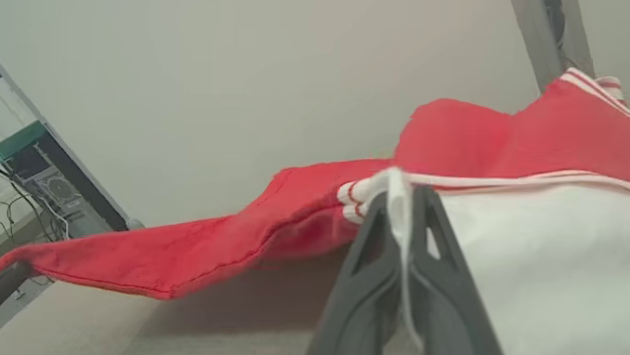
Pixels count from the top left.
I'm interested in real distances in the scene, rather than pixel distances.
**Question:** How far off is the point at (148, 121) from the point at (111, 17)?
**Answer:** 19.9 cm

**Question:** Report the depth value at the point at (511, 55).
**Answer:** 55.5 cm

**Question:** If you measured straight from the point at (34, 346) to the point at (257, 71) with a ruler, what would you get?
**Answer:** 46.9 cm

